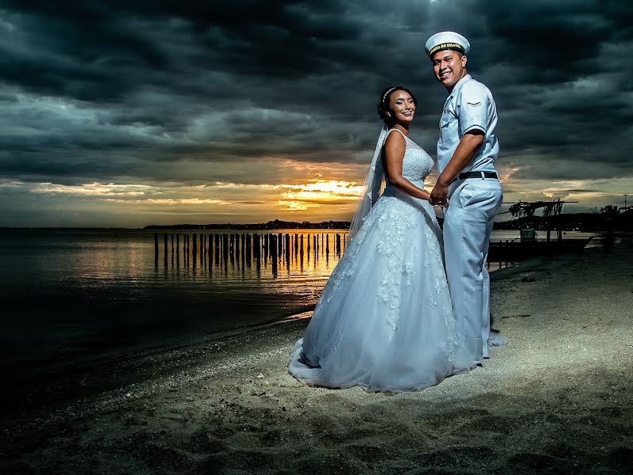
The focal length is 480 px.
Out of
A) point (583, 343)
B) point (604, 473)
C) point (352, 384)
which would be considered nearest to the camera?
point (604, 473)

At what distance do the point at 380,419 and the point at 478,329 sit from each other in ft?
4.33

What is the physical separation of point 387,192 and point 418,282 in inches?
34.1

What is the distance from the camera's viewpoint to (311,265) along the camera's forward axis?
103 feet

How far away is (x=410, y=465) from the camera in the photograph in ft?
8.05

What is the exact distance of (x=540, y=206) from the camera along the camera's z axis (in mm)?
37942

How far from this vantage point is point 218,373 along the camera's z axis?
16.1 feet

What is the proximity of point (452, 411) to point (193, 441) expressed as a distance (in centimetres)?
163

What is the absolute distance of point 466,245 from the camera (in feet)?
12.8

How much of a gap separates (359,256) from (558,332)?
2.42 meters

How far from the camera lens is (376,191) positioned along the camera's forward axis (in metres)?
4.50

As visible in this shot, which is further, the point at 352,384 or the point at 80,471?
the point at 352,384

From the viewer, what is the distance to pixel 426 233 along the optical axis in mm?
4046

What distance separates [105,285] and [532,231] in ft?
92.6

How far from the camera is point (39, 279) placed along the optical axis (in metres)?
23.9

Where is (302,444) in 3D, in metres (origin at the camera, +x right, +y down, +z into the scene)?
(-0.08, 1.19, 2.80)

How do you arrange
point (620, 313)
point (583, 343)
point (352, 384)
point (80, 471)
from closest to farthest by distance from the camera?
1. point (80, 471)
2. point (352, 384)
3. point (583, 343)
4. point (620, 313)

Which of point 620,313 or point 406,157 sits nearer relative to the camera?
point 406,157

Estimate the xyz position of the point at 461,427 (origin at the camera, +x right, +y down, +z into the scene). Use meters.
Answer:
(0.87, 1.13, 2.88)

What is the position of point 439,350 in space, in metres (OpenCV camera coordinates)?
(0.94, 0.86, 3.69)

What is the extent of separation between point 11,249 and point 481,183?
214 ft

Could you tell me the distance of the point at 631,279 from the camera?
7.55 metres

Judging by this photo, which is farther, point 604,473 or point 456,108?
point 456,108
